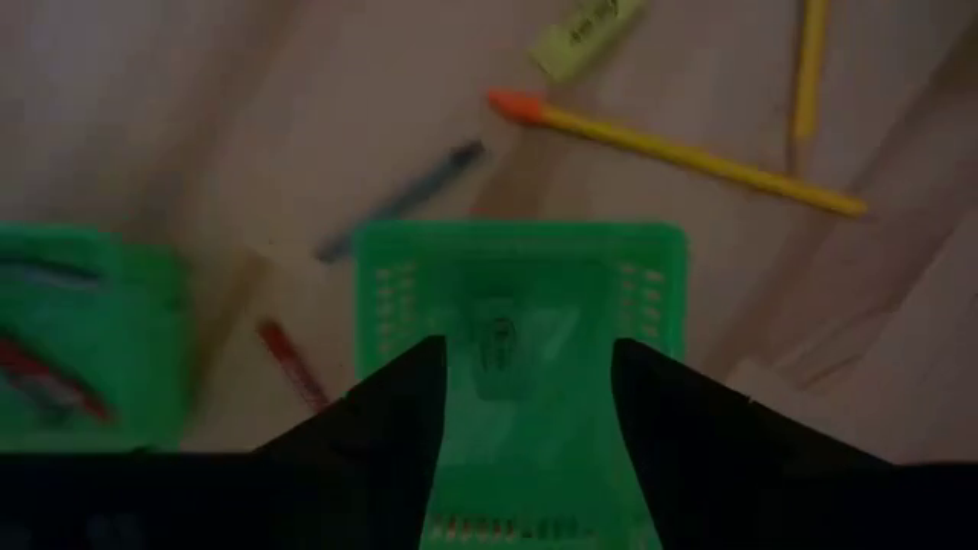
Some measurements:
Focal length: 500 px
The alignment correction needed for the small green eraser at column 572, row 43 in the tool frame is 23 mm right and 78 mm up.
The axial distance from the jaws to the small green eraser at column 572, row 43 is 132 mm.
Ignoring sideways offset, the slotted green plastic bin at column 531, row 291 is ahead of the fingertips along the gripper's axis by 114 mm.
